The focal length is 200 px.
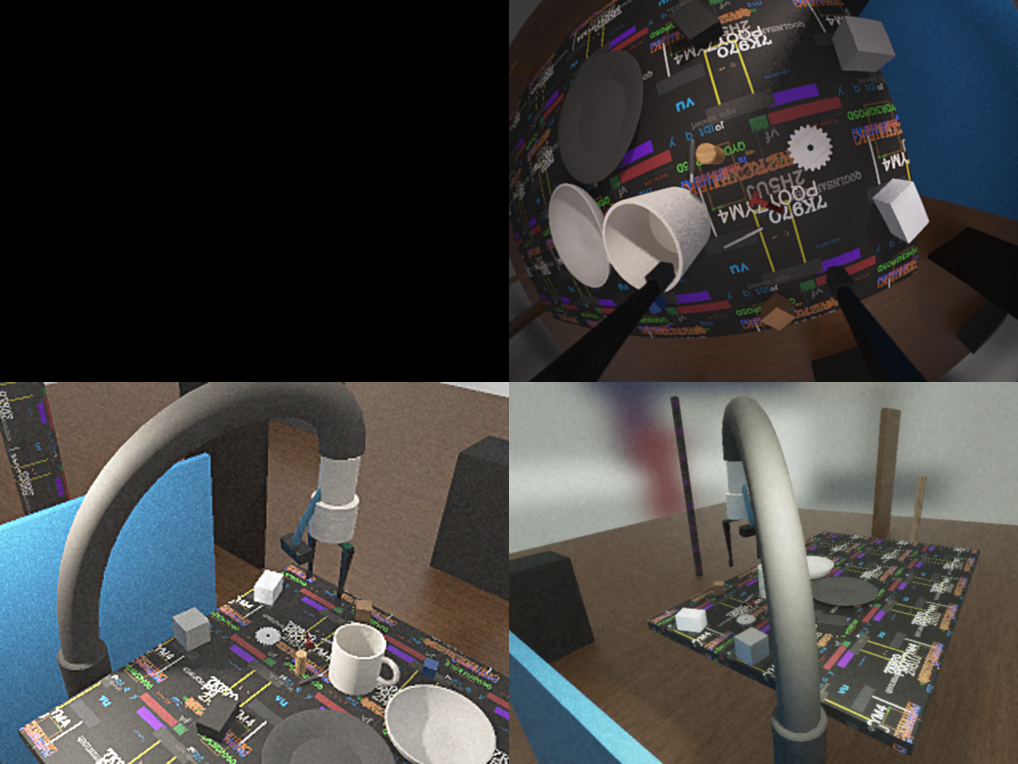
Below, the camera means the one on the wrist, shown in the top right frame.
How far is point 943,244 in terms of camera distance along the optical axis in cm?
95.1

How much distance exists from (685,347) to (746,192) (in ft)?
5.122

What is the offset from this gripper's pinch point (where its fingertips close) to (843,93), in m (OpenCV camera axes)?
(0.106, -0.163, 0.111)

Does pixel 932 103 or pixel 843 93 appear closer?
pixel 843 93

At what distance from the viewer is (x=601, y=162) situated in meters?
0.210

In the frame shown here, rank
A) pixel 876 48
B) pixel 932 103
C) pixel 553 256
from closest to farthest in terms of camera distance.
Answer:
pixel 876 48 → pixel 553 256 → pixel 932 103

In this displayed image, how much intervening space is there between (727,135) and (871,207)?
0.649 ft

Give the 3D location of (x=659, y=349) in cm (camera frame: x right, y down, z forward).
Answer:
(-85.8, 130.9, 109.6)

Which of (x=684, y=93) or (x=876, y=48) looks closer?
(x=876, y=48)

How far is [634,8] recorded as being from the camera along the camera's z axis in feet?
0.604

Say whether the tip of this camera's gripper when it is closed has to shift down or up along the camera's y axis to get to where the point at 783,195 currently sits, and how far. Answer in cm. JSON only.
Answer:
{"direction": "up", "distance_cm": 4.0}

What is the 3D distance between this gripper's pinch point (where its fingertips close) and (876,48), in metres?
0.246

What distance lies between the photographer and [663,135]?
21.6 cm

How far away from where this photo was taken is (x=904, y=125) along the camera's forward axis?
20.77 inches

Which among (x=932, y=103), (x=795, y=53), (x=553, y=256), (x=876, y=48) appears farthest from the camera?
(x=932, y=103)

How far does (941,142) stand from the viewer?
381 mm

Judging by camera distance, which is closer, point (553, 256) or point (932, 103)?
point (553, 256)

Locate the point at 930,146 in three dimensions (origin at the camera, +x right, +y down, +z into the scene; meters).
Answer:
(0.503, -0.134, 0.437)

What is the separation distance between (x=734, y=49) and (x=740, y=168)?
15.4 cm

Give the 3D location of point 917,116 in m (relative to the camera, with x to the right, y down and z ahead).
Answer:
(0.474, -0.230, 0.444)

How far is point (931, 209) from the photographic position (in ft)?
3.030

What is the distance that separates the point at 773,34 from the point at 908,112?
1.765 ft

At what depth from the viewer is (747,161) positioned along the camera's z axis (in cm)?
22.0

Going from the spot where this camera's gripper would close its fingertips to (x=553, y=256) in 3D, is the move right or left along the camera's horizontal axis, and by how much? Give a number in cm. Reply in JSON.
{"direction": "left", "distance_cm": 47.6}

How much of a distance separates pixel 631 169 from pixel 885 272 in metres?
0.390

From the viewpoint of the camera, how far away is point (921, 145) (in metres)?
0.477

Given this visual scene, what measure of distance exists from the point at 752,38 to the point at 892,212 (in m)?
0.271
